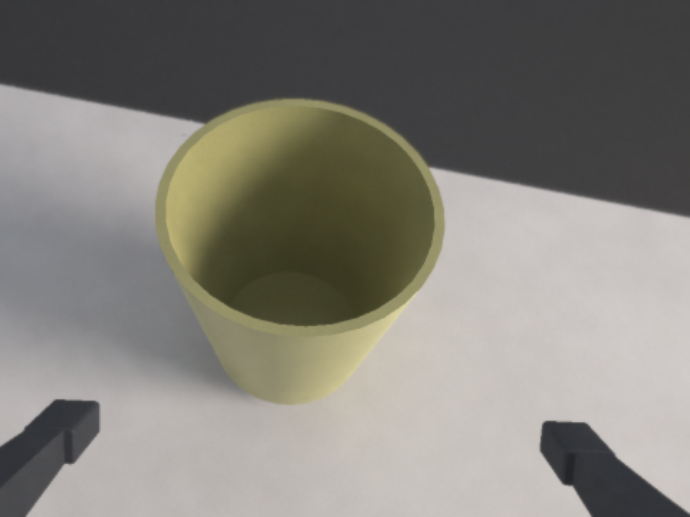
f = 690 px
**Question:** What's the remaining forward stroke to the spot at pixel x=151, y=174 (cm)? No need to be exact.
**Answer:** about 17 cm

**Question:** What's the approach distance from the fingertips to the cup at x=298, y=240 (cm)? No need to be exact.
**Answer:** about 12 cm

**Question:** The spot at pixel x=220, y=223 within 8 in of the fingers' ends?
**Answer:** yes

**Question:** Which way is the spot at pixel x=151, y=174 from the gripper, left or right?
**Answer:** left

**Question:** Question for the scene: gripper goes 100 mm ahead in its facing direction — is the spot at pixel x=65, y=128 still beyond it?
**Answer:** yes

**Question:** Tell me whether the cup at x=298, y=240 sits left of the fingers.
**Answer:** yes

